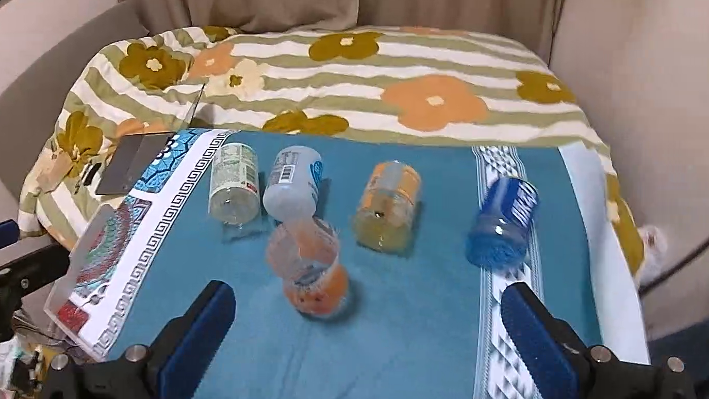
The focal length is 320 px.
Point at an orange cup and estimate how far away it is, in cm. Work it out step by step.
Pixel: (320, 292)
Opposite edges: (280, 276), (339, 261)
Size in the image = √((339 − 280)² + (276 − 261)²) = 61 px
True size ≈ 4.8 cm
Distance = focal length × true size / size in the image = 320 × 4.8 / 61 = 25.2 cm
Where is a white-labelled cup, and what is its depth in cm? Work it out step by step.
Pixel: (294, 181)
Opposite edges: (267, 180), (319, 188)
Size in the image = √((319 − 267)² + (188 − 180)²) = 53 px
True size ≈ 5.8 cm
Distance = focal length × true size / size in the image = 320 × 5.8 / 53 = 35.0 cm
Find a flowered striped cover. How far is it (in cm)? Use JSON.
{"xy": [365, 86], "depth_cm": 90.1}
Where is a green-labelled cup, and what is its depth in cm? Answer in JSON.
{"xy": [233, 181], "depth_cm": 33.6}
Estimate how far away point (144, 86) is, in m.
0.96
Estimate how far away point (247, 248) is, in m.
0.35
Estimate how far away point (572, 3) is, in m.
0.92
